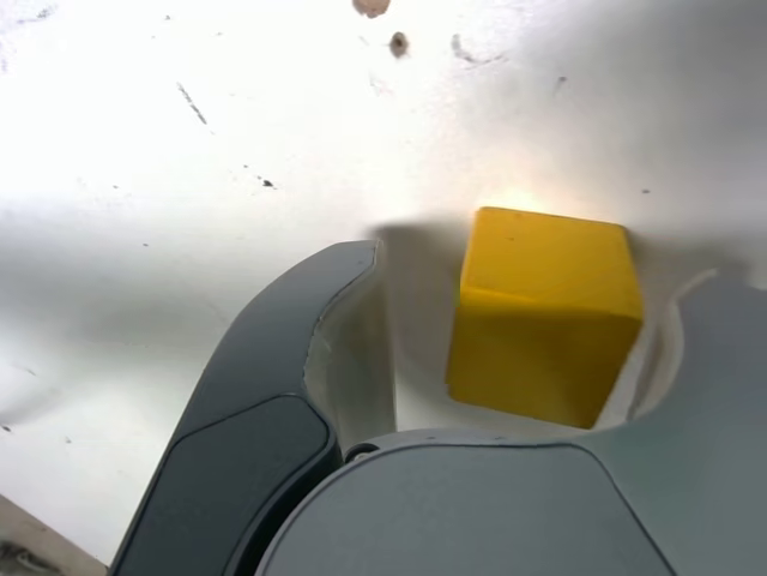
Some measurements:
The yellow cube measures 1.5 inches across.
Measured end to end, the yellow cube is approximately 2.1 inches.
